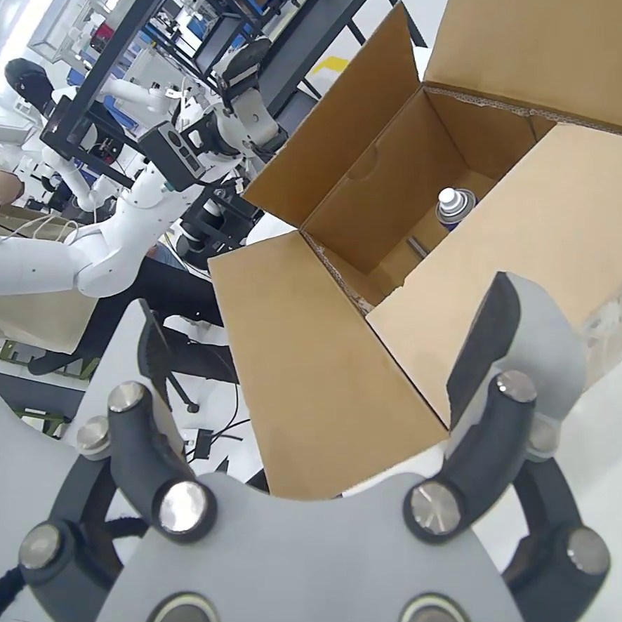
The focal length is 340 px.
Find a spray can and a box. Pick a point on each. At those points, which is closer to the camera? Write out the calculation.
Spray can: pixel (455, 206), depth ≈ 35.2 cm
Box: pixel (589, 18), depth ≈ 22.8 cm
Compare the depths: 22.8 < 35.2
Answer: box
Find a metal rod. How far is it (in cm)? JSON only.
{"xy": [417, 243], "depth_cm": 48.9}
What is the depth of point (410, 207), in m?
0.498
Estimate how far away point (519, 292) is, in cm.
8.8
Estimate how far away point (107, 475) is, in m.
0.076
